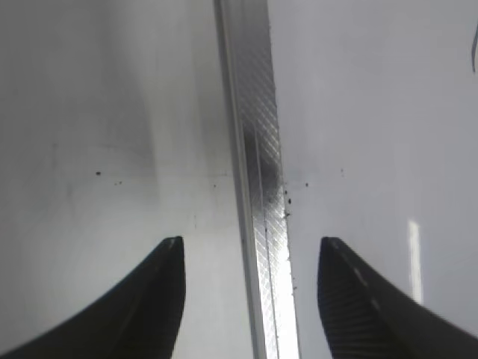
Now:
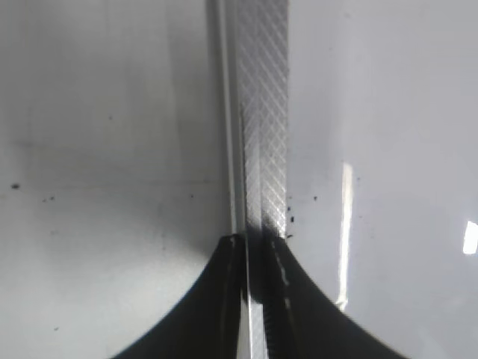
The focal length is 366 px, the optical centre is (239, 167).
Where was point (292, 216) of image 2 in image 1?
[289, 198]
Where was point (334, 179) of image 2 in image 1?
[322, 171]
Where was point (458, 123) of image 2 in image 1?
[424, 129]
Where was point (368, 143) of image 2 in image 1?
[346, 143]
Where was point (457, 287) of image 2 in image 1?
[455, 279]
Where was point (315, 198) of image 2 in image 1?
[307, 184]
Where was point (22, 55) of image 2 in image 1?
[109, 86]
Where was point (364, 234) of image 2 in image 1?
[354, 219]
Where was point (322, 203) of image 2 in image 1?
[313, 190]
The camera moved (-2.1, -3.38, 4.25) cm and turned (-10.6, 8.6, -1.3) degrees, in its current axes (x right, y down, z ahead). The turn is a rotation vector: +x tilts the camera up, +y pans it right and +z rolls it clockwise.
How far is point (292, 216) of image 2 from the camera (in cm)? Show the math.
Same point in image 1: (289, 198)
Lens distortion: small
Without the rotation = (289, 198) rotated by (10.6, -8.6, 1.3) degrees = (234, 130)
Shift in y = 130 - 216 = -86 px
Pixels from centre = 130 - 167 = -37 px
Depth = (focal length · move down - pixels from centre · move ahead) / shift = (366 · (-3.38) - (-37) · 4.25) / (-86) = (-1237.08 - (-157.25)) / (-86) = -1079.83 / (-86) = 12.6 cm
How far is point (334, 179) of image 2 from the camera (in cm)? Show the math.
Same point in image 1: (322, 171)
Lens distortion: small
Without the rotation = (322, 171) rotated by (10.6, -8.6, 1.3) degrees = (267, 104)
Shift in y = 104 - 179 = -75 px
Pixels from centre = 104 - 167 = -63 px
Depth = (focal length · move down - pixels from centre · move ahead) / shift = (366 · (-3.38) - (-63) · 4.25) / (-75) = (-1237.08 - (-267.75)) / (-75) = -969.33 / (-75) = 12.9 cm
